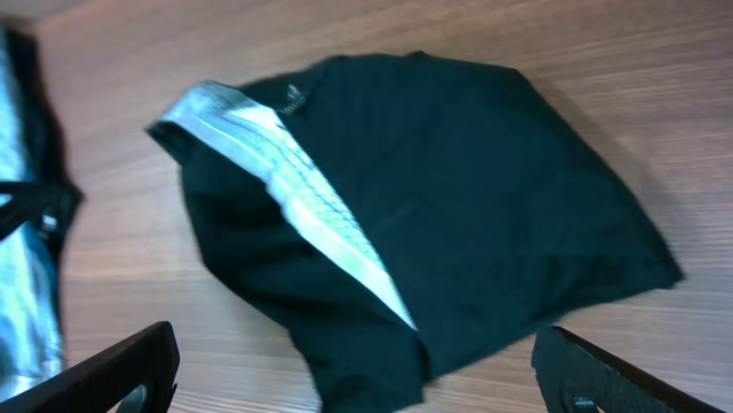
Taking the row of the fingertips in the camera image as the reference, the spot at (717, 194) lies above it.
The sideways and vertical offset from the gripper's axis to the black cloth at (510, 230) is 10.8 cm right and 6.0 cm down.
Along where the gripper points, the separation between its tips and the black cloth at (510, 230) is 17.2 cm.
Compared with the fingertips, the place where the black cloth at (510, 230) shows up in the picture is higher.
